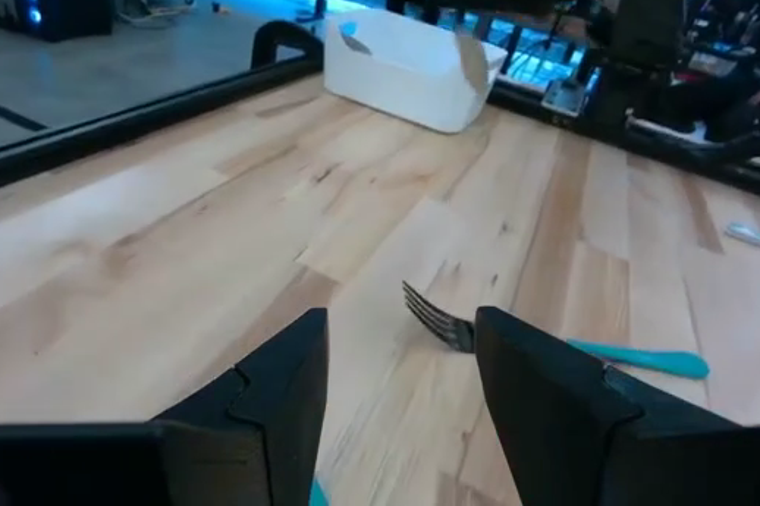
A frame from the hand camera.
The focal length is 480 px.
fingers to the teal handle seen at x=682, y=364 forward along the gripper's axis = 6.2 in
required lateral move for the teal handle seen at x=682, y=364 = right
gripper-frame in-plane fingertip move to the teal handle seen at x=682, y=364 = right 7.6 in / down 4.5 in
